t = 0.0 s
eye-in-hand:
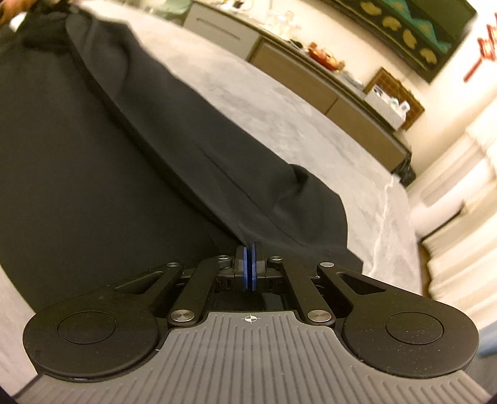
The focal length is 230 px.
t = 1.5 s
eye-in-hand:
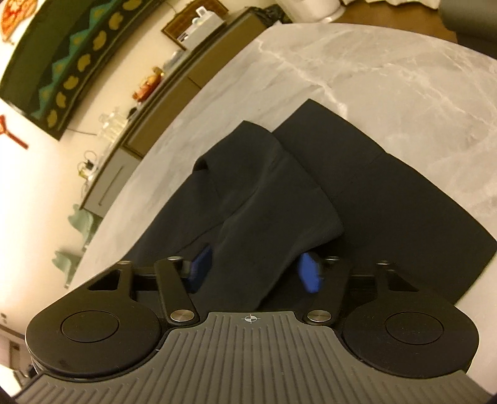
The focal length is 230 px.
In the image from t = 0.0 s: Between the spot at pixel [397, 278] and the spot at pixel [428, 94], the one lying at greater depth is the spot at pixel [428, 94].
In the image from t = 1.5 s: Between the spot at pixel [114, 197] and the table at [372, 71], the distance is 1.75 meters.
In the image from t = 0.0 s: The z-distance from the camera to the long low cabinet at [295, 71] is 1.21 meters.
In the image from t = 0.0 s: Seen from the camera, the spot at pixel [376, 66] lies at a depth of 1.27 meters.
